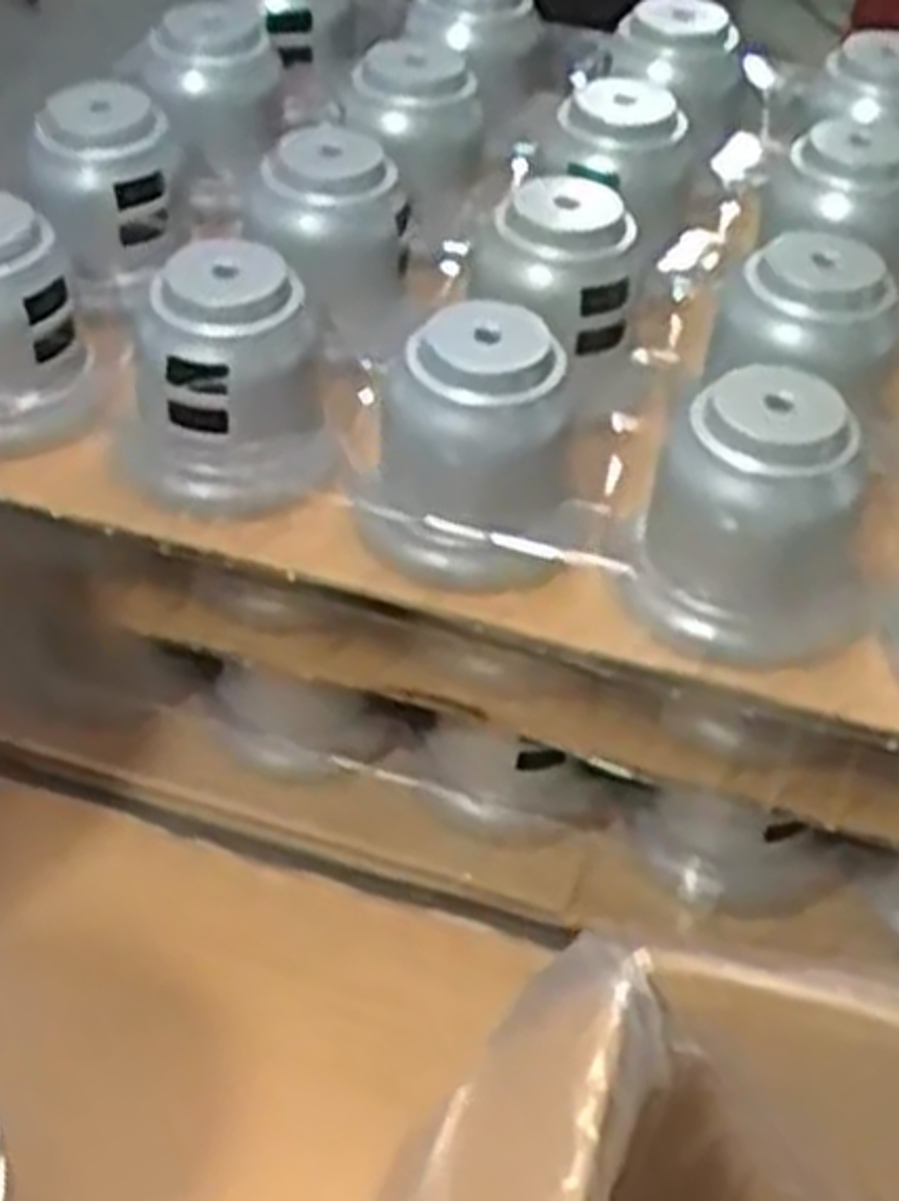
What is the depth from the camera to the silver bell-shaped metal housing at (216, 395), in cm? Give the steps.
Edge pixels: (228, 238), (228, 517)
Actual span across the view ≈ 11.1 cm
Apparent span = 517 − 238 = 279 px
Focal length ≈ 1690 px
Distance = focal length × actual span / apparent span = 1690 × 11.1 / 279 = 67.2 cm
